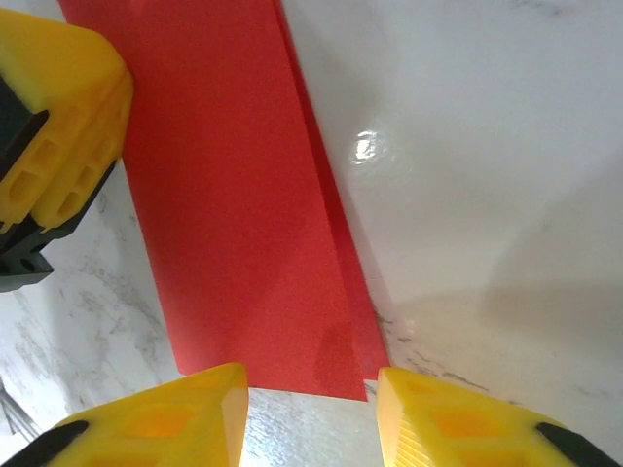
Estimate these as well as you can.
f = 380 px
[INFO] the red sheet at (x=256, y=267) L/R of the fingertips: Left.
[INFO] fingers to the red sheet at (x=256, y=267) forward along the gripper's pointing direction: 3.6 cm.
